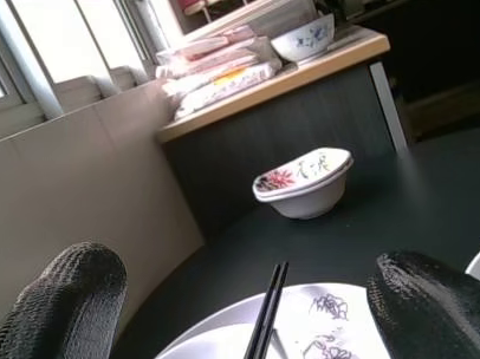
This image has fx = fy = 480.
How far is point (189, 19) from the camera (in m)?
1.172
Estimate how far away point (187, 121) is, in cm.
81.5
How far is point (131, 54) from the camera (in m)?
1.009
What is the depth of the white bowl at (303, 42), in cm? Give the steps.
True size ~ 10.0 cm
Endpoints: (279, 54), (334, 29)
Apparent size = sqrt((334 - 279)**2 + (54 - 29)**2) = 60 px
Depth = focal length * true size / apparent size = 480 * 10.0 / 60 = 80.0 cm
